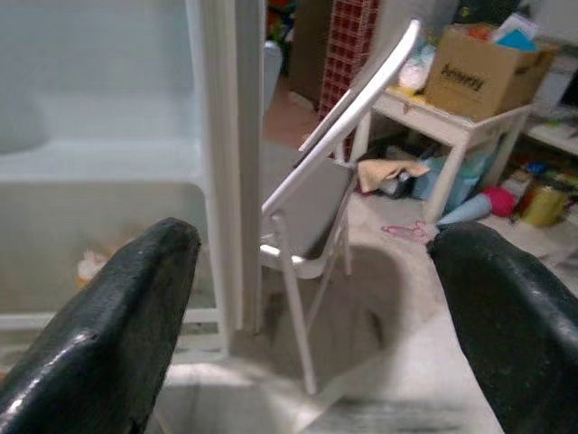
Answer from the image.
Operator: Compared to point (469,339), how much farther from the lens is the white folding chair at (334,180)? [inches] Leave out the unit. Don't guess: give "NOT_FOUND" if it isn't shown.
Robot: 29.1
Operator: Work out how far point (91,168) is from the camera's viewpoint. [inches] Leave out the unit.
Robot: 15.1
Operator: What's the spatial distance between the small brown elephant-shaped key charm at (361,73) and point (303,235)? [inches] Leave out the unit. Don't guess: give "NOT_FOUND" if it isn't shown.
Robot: NOT_FOUND
